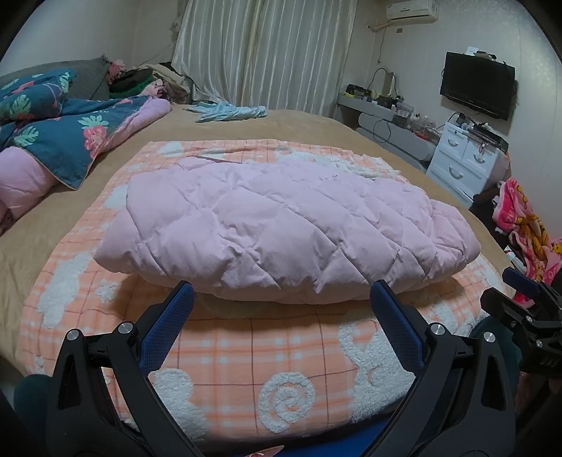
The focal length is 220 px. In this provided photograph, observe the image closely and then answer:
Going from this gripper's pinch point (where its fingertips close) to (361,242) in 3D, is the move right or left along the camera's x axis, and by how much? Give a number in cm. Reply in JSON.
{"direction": "right", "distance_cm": 9.3}

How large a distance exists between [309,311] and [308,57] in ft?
9.964

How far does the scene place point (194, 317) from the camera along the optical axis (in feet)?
0.730

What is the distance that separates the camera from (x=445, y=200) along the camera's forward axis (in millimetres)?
663

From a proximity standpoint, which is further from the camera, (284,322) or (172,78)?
(172,78)

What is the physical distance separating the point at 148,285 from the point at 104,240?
9.6 cm

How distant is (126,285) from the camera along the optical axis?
0.226 m

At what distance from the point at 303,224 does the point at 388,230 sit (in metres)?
0.123

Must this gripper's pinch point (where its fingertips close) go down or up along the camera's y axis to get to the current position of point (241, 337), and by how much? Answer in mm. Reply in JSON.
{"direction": "down", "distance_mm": 92}

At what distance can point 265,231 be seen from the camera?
0.720 ft

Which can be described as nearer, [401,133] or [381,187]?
[381,187]

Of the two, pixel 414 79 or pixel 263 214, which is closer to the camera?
pixel 263 214

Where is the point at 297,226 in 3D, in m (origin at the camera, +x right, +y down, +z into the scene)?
(0.018, 0.002, 0.228)

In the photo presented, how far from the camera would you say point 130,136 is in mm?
777

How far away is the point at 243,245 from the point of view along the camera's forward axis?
0.208 meters

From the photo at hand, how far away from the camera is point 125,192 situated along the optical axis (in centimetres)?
42.3

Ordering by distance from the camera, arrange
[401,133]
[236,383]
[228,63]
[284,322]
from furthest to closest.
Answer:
[228,63], [401,133], [284,322], [236,383]

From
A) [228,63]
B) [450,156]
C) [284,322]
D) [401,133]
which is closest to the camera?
[284,322]

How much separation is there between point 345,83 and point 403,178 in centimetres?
265.0

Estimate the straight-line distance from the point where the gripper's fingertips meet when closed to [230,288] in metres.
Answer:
0.087

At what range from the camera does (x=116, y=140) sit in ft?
2.039

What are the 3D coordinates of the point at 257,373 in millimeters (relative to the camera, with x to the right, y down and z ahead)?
(-24, 159, 191)

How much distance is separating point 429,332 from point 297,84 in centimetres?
304.8

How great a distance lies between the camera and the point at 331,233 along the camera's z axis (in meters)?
0.233

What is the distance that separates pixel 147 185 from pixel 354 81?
3.347 m

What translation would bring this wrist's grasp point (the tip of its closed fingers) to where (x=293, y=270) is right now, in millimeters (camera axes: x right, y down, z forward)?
(12, 10, 78)

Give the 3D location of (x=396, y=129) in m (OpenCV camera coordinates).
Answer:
(1.098, -0.904, 1.705)
